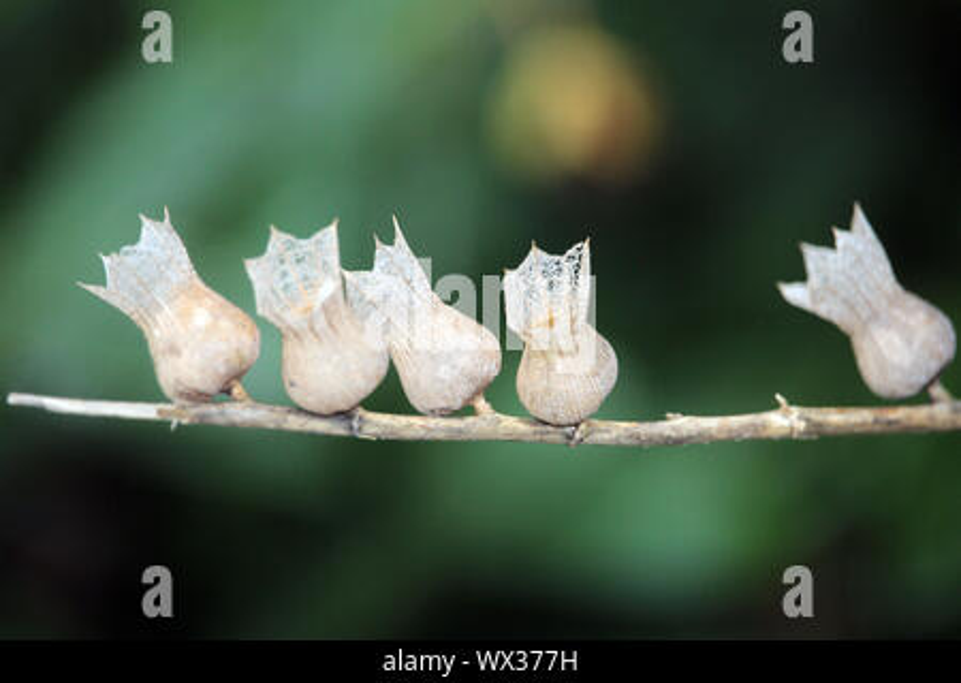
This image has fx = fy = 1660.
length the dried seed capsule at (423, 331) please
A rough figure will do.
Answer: 24 millimetres.
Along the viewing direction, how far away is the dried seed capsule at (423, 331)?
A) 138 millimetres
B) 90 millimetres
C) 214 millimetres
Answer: C
